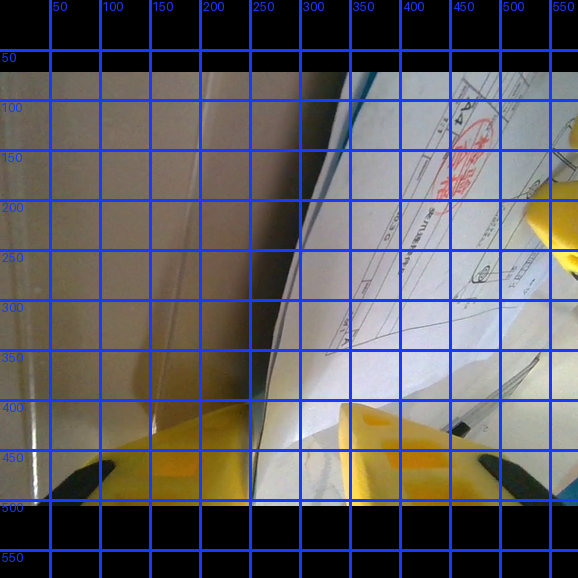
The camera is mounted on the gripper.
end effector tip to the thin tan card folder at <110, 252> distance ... 6.5cm
